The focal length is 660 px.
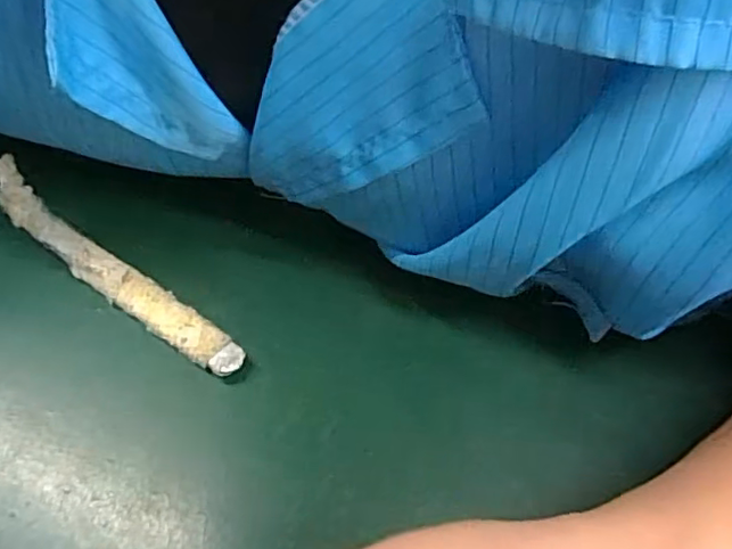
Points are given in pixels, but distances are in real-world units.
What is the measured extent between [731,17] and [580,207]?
0.063m

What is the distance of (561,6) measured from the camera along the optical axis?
0.429 feet

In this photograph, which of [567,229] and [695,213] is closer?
[695,213]

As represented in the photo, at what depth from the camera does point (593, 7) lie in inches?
4.90

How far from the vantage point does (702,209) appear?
15.7 centimetres

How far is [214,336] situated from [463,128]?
103 mm

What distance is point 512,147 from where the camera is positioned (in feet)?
0.573

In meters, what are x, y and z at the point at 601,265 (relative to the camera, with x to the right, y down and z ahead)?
(0.064, -0.002, 0.182)

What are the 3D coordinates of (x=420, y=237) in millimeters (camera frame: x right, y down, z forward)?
(17, -11, 203)

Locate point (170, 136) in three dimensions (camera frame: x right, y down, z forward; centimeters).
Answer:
(-5.8, -4.1, 19.3)

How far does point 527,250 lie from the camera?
192 mm

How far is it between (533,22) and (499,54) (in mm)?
21

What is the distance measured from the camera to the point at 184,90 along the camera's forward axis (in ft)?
0.587

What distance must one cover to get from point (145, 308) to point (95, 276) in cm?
2.2

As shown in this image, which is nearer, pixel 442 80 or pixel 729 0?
pixel 729 0

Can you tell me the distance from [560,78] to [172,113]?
0.346 feet

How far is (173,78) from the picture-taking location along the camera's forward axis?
176 mm

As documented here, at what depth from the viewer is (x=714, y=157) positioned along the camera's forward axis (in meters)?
0.152

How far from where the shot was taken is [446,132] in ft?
0.557

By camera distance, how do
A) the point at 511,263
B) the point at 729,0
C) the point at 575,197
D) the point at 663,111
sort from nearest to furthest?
1. the point at 729,0
2. the point at 663,111
3. the point at 575,197
4. the point at 511,263

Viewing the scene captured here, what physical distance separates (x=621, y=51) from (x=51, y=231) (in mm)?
192

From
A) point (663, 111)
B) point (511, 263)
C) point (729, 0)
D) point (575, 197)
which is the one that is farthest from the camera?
point (511, 263)

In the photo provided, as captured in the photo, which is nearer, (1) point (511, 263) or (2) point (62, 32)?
(2) point (62, 32)
